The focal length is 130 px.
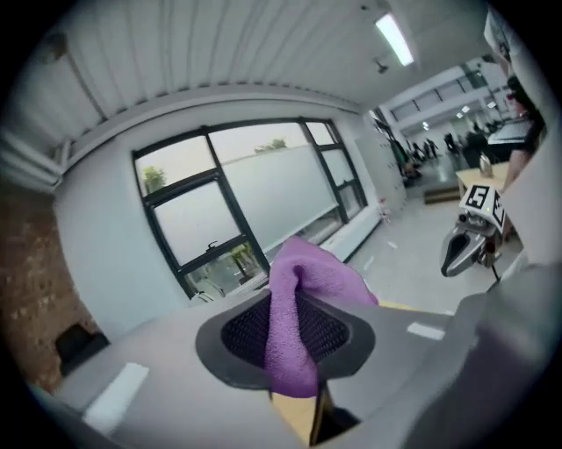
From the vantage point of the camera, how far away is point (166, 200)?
115.6cm

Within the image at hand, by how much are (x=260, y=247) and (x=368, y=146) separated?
269.9 cm

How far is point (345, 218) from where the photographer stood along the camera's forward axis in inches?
89.21

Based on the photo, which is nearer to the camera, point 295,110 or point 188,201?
point 188,201

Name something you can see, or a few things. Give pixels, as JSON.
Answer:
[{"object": "cloth", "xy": [303, 281]}]

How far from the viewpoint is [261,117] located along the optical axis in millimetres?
1677

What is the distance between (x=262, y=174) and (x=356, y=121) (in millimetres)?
2872

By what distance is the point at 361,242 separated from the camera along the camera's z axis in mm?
2042

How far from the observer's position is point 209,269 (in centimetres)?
141.9

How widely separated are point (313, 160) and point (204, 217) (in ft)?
6.246

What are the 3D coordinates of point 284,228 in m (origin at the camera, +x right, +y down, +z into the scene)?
(0.067, 0.064, 1.783)

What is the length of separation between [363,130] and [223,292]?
433.6 cm

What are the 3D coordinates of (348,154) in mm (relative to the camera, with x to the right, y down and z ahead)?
(1470, -1493, 2478)

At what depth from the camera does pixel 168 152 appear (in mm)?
1190

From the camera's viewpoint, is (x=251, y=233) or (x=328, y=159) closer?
(x=251, y=233)

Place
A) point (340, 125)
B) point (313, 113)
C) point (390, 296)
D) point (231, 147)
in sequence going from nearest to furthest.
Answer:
point (390, 296)
point (231, 147)
point (313, 113)
point (340, 125)

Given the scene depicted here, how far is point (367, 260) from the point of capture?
1.643 meters

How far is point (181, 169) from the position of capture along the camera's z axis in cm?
126.6
